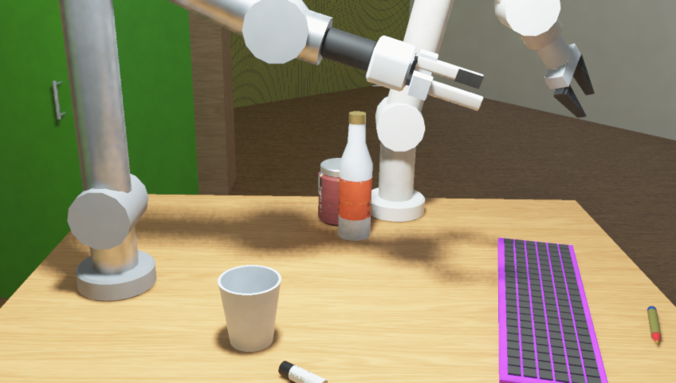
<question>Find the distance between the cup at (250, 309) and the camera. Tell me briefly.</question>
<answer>Estimated at 85.9 centimeters.</answer>
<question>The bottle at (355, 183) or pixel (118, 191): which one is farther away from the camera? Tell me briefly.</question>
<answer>The bottle at (355, 183) is more distant.</answer>
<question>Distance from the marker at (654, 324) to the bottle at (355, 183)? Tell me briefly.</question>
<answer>Close to 52.1 centimeters.</answer>
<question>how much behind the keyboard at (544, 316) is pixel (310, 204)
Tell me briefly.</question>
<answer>That's about 43.5 centimeters.</answer>
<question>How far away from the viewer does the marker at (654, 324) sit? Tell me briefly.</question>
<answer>95.1 centimeters or so.</answer>
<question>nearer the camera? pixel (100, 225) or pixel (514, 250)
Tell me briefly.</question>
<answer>That would be pixel (100, 225).</answer>
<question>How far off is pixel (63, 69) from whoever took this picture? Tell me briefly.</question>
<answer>Estimated at 192.4 centimeters.</answer>
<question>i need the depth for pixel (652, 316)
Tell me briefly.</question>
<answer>That's 97.2 centimeters.</answer>
